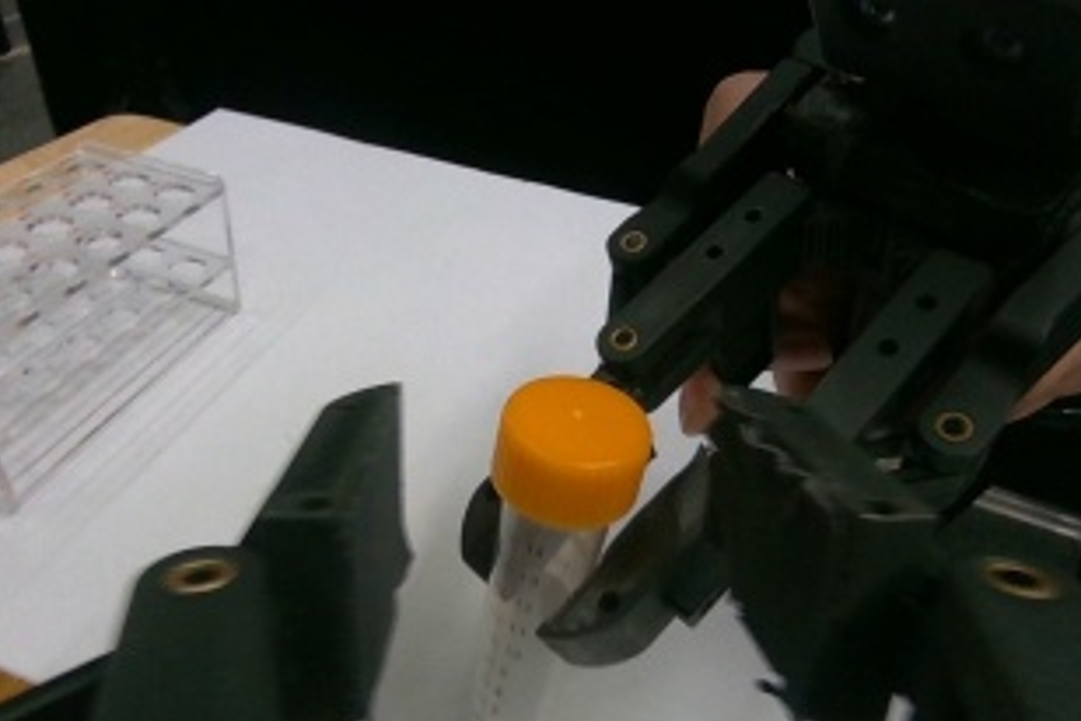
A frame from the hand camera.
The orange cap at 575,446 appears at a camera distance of 10 centimetres.
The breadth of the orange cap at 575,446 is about 2 centimetres.
